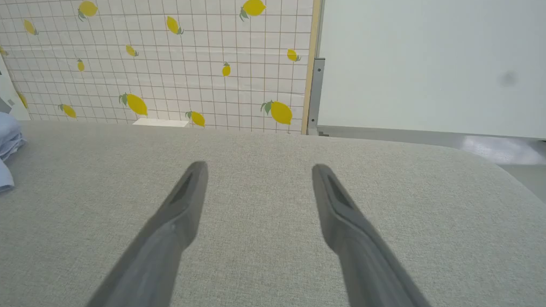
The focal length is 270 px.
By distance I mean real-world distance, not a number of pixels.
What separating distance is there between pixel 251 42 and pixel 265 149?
58.2 centimetres

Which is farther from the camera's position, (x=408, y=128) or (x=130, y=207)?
(x=408, y=128)

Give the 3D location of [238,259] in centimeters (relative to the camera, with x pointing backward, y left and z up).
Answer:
(-25.8, 3.4, -10.3)

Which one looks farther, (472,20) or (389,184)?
(472,20)

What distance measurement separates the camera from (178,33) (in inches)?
34.87

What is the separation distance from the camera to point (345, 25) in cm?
100.0

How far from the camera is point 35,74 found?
1.01 meters

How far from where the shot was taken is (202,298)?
0.23 metres

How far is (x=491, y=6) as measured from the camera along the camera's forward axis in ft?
3.07

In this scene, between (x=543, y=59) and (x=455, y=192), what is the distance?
1.07 m

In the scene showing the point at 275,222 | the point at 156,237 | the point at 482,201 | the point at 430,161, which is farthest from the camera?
the point at 430,161

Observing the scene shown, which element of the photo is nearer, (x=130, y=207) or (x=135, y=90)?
(x=130, y=207)

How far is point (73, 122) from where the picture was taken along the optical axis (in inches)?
20.06

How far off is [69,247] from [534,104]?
155.5 cm

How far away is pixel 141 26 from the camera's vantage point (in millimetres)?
881

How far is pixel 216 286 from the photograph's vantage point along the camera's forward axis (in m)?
0.23

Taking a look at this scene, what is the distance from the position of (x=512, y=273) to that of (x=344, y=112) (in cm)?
95.0

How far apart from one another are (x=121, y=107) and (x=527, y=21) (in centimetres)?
156.8

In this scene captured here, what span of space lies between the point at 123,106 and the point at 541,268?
1.24m

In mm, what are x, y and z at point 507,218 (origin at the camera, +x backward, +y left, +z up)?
(-357, -301, -83)

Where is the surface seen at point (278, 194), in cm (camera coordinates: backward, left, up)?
(-33.9, -0.7, -5.2)

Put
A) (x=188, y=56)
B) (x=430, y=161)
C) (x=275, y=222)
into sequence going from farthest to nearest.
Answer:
(x=188, y=56) > (x=430, y=161) > (x=275, y=222)

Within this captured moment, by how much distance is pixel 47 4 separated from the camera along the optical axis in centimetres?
85.5
